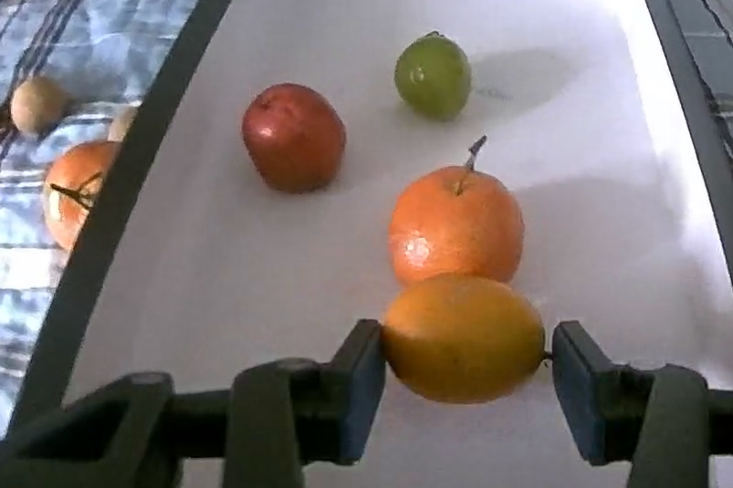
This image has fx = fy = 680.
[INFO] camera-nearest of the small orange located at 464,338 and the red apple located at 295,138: the small orange
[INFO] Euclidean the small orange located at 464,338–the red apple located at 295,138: 4 inches
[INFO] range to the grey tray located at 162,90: 8 inches
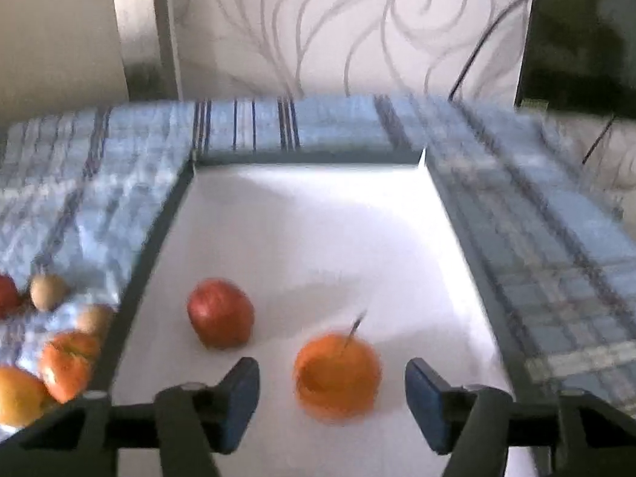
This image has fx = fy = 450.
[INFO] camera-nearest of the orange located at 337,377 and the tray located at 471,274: the orange
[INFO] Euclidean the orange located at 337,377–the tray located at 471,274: 4 inches
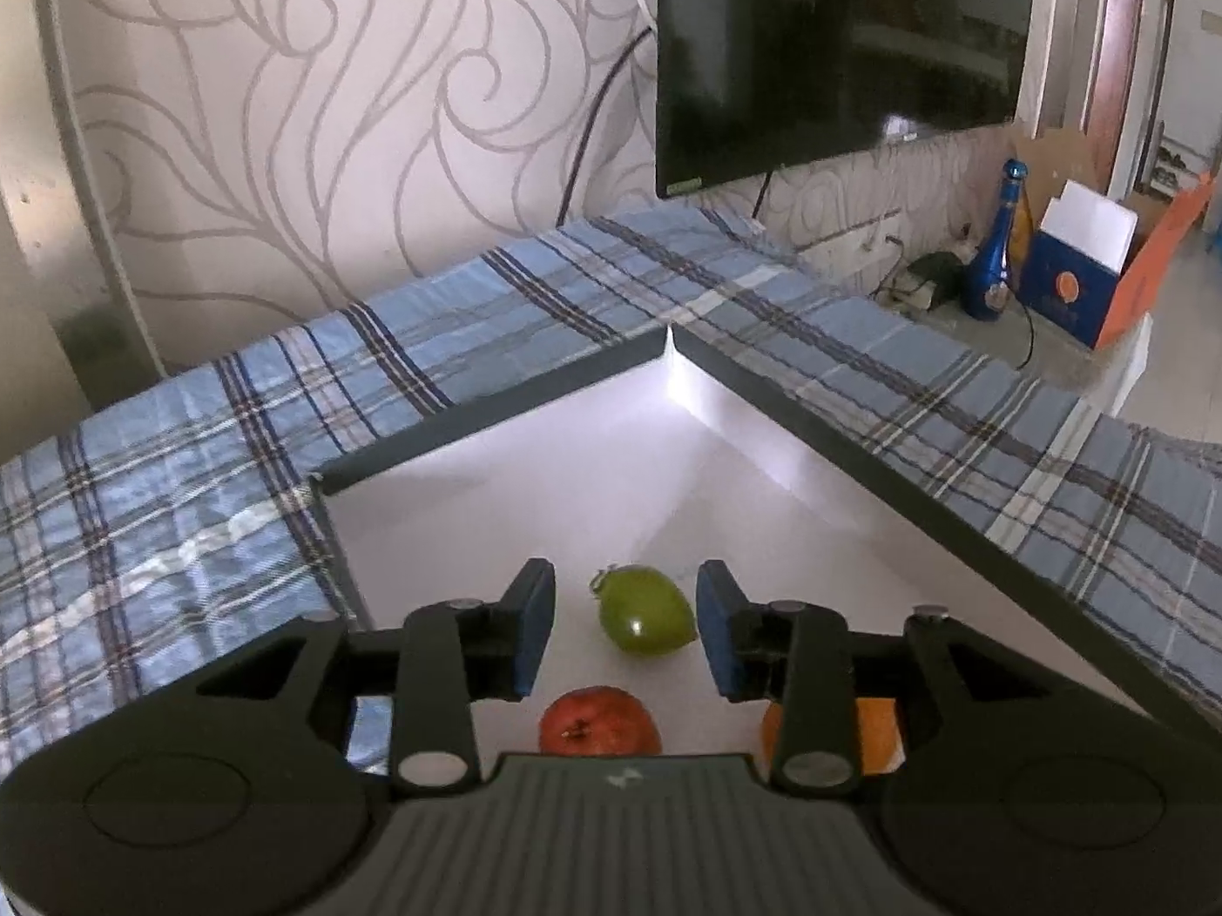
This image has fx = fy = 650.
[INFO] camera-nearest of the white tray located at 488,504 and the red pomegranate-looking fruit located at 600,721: the red pomegranate-looking fruit
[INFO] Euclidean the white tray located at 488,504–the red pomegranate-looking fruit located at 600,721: 5 inches
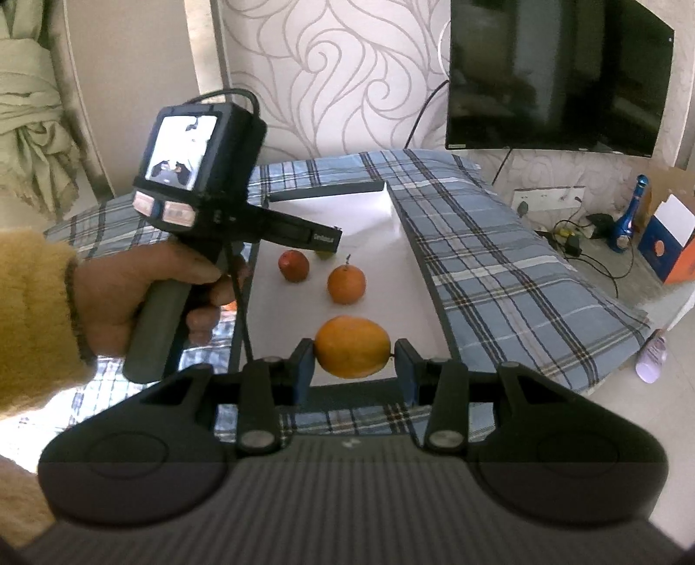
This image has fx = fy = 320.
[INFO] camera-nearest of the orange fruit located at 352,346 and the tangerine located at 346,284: the orange fruit
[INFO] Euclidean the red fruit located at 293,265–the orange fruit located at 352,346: 8 inches
